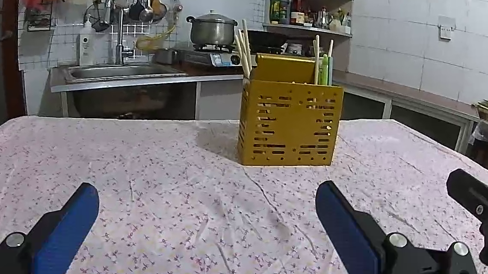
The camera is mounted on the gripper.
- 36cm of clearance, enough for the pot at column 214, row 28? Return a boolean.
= true
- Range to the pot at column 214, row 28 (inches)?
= 52
